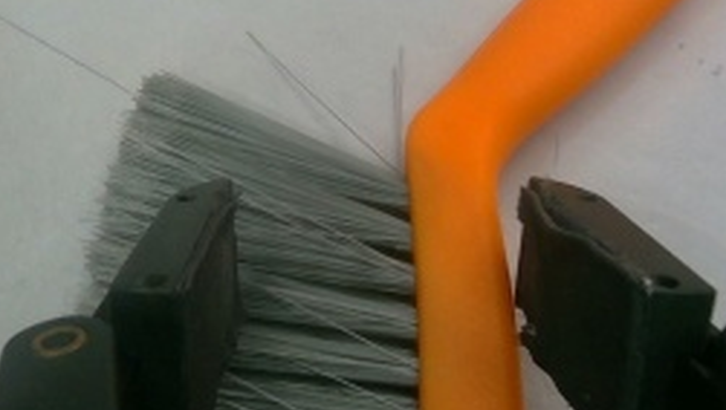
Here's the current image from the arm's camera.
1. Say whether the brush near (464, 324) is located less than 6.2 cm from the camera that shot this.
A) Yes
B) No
B)
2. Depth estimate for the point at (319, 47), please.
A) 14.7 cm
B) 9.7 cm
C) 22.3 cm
A)
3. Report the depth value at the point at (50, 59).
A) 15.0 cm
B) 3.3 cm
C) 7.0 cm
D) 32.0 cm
A)
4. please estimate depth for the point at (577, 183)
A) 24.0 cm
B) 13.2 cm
B)
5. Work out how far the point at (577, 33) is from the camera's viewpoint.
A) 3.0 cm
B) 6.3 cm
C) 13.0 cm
C)
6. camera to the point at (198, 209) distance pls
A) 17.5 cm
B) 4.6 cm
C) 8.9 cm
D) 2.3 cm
C)
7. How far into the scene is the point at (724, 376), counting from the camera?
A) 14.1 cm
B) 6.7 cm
B)
